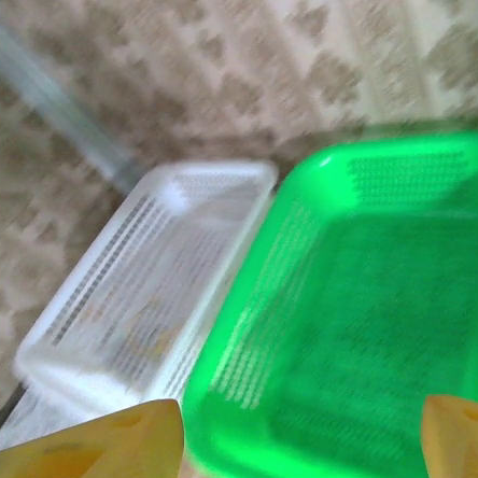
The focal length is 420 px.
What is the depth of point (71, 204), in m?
0.759
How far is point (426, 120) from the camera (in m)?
0.475
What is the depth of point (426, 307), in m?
0.439
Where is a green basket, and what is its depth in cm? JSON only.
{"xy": [371, 301], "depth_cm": 47.2}
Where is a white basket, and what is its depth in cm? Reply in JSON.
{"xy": [115, 343], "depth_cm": 60.8}
